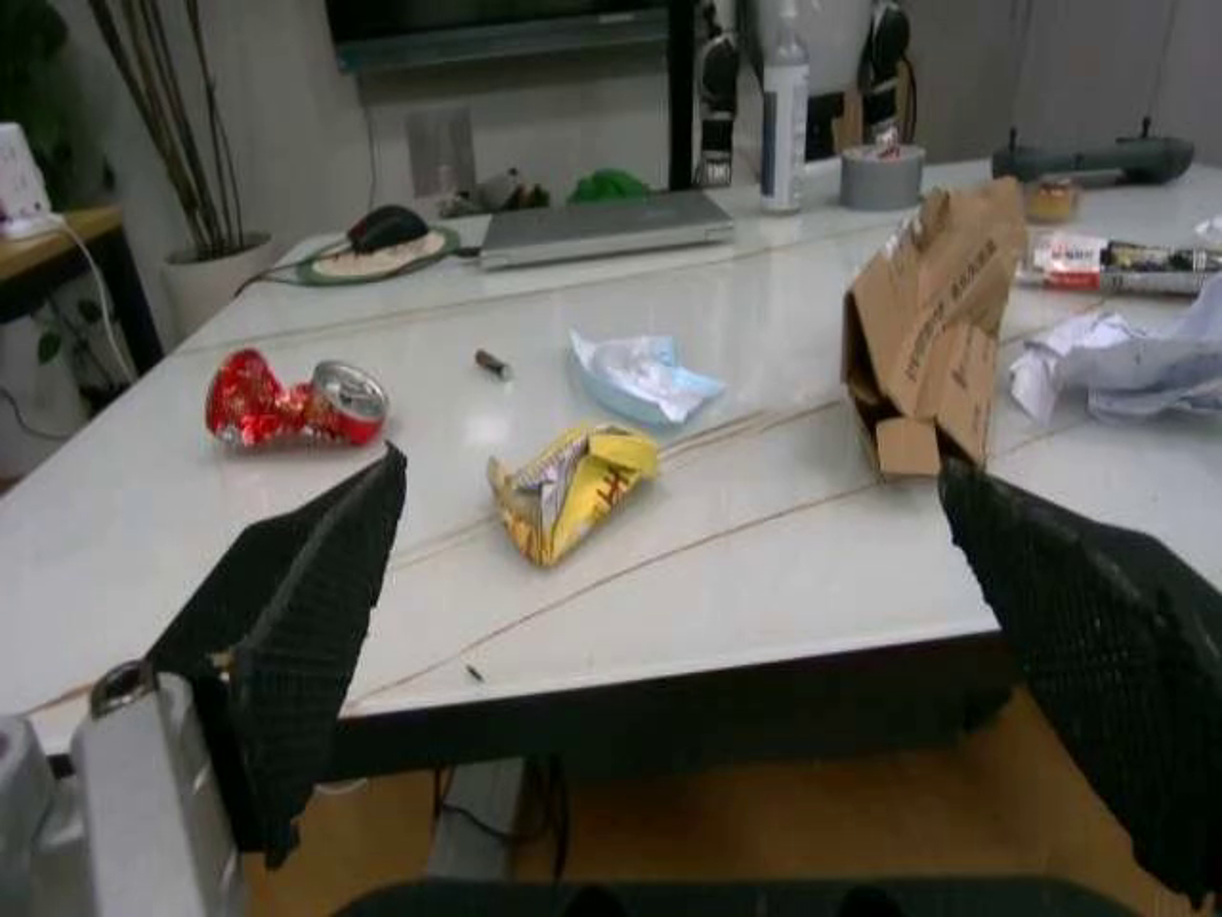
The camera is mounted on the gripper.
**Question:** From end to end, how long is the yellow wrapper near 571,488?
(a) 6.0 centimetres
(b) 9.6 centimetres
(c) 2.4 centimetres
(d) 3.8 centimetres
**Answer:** (b) 9.6 centimetres

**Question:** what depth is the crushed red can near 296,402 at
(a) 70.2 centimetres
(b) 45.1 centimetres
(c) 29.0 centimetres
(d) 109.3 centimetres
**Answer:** (b) 45.1 centimetres

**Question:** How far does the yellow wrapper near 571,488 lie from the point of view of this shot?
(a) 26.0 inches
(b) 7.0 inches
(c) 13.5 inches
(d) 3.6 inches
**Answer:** (c) 13.5 inches

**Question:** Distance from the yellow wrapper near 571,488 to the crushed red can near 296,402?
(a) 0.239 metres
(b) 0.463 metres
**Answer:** (a) 0.239 metres

